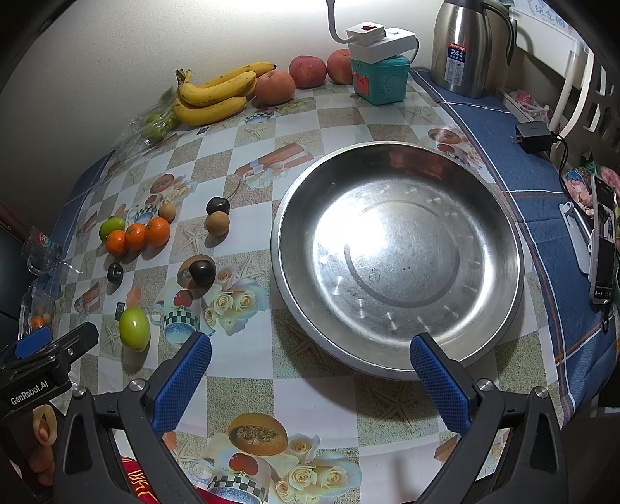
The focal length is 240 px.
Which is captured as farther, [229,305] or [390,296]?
[229,305]

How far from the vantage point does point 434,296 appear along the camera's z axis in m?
0.19

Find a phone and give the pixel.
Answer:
(603,248)

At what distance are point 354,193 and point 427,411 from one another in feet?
0.73

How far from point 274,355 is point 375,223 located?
157 mm

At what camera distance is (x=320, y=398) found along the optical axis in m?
0.17

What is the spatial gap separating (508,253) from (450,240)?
0.07m

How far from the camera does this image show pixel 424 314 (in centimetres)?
18.5

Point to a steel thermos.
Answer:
[463, 47]

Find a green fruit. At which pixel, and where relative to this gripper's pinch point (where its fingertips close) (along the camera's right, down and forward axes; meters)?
(134, 328), offset (-0.180, 0.027, 0.061)

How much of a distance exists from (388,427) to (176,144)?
1.737 ft

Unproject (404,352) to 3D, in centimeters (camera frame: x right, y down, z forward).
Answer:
(7.6, 6.9, 17.0)

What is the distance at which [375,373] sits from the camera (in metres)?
0.14

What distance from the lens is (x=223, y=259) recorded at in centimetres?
24.0

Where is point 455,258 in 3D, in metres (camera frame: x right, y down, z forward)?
(0.142, -0.008, 0.199)

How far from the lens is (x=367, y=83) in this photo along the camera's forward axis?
28.7 cm

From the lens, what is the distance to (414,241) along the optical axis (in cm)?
21.3

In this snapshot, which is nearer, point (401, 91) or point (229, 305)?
point (229, 305)

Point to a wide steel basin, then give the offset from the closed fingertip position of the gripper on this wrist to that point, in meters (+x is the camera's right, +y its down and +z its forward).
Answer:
[399, 372], offset (0.060, 0.035, 0.012)

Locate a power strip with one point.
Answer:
(385, 48)

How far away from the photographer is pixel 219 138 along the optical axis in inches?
13.20
